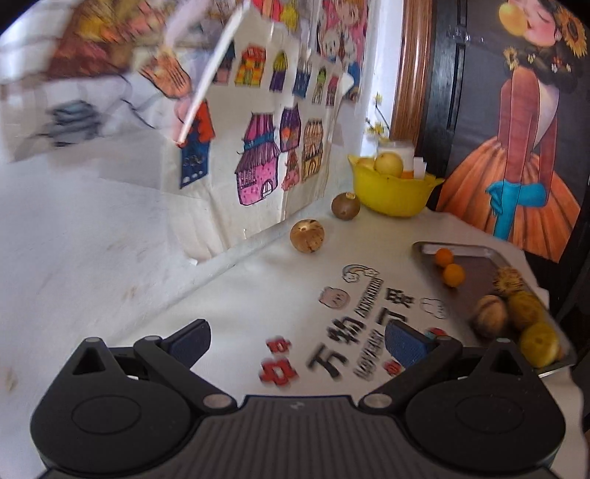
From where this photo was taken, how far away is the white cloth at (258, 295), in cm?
29.9 centimeters
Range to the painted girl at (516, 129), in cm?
60.4 centimeters
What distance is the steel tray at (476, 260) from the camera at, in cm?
43.0 centimeters
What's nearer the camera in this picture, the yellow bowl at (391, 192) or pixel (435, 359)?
Pixel (435, 359)
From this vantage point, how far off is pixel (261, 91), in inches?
10.3 inches
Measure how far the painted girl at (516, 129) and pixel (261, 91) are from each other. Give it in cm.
86.1 centimeters
